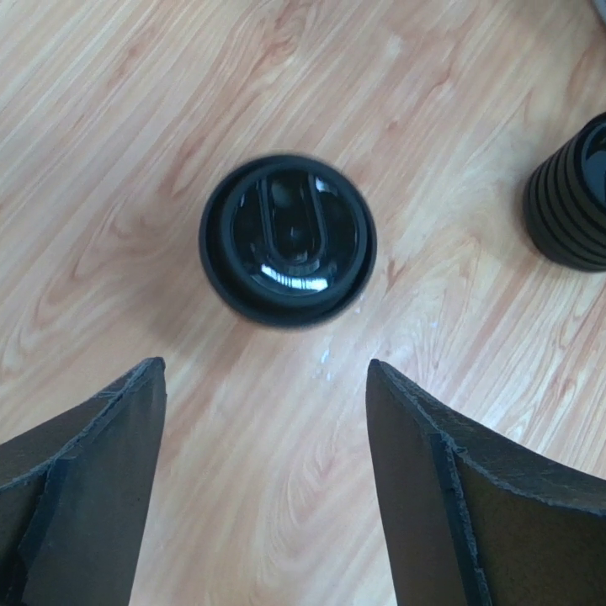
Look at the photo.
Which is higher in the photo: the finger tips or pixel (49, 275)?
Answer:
pixel (49, 275)
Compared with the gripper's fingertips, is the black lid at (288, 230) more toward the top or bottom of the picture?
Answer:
top
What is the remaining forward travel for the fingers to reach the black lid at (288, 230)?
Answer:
about 11.2 cm
